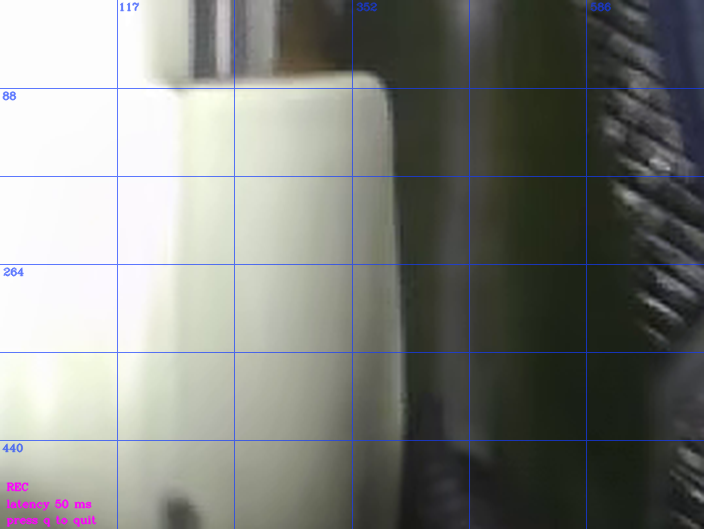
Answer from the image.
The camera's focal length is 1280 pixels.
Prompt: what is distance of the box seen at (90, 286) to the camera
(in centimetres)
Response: Looking through the camera, the box seen at (90, 286) is about 10.0 centimeters away.

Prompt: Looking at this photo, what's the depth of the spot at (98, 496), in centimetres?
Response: The spot at (98, 496) appears at a camera distance of 10.1 centimeters.

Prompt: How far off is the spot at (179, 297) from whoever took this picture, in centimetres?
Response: The range from the camera to the spot at (179, 297) is 9.8 centimeters.

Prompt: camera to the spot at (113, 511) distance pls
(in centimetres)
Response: The photo places the spot at (113, 511) at a depth of 10.0 centimeters.

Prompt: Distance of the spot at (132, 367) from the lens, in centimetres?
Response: The camera is separated from the spot at (132, 367) by 9.9 centimeters.

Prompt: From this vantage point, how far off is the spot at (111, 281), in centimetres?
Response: The spot at (111, 281) is at a depth of 9.9 centimeters.

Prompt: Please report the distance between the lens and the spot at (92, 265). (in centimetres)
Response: Measured from the camera, the spot at (92, 265) is 10.0 centimeters away.

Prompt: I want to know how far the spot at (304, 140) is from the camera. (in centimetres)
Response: The depth of the spot at (304, 140) is 10.0 centimeters.

